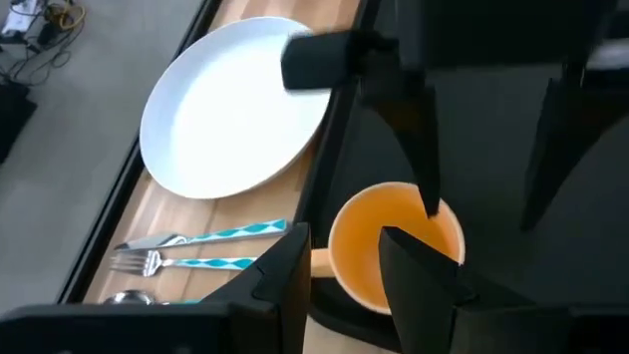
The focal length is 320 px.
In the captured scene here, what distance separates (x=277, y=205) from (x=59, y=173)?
2.061 m

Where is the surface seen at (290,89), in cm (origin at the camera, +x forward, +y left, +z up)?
(16.0, 1.2, 4.3)

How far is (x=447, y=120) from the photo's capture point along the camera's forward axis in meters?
0.330

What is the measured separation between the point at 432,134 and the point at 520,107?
20.5 cm

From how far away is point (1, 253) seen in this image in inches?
67.92

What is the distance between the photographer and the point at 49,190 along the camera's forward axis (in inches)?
70.95

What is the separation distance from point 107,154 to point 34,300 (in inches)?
30.84

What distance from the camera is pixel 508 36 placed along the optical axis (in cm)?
8.5

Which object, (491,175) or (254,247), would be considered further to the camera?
(254,247)

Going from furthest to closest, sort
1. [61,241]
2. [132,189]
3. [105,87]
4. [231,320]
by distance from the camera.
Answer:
[105,87] → [61,241] → [132,189] → [231,320]

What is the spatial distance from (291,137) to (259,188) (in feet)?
0.231

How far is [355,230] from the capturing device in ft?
0.775

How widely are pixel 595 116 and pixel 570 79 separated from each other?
17mm

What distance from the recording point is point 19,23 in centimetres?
234.0

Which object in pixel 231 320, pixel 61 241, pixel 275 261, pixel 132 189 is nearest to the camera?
pixel 231 320

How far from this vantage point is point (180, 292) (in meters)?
0.347

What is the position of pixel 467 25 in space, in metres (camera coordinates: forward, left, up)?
(0.085, -0.040, 0.040)

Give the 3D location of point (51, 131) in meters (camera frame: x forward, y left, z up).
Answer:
(2.010, 1.650, 0.287)

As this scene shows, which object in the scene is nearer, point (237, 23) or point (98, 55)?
point (237, 23)

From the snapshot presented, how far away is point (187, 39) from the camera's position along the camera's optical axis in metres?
0.498

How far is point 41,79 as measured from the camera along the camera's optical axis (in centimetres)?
228.6

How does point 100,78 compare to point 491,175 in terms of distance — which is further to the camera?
point 100,78

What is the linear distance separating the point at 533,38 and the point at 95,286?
47.3 cm
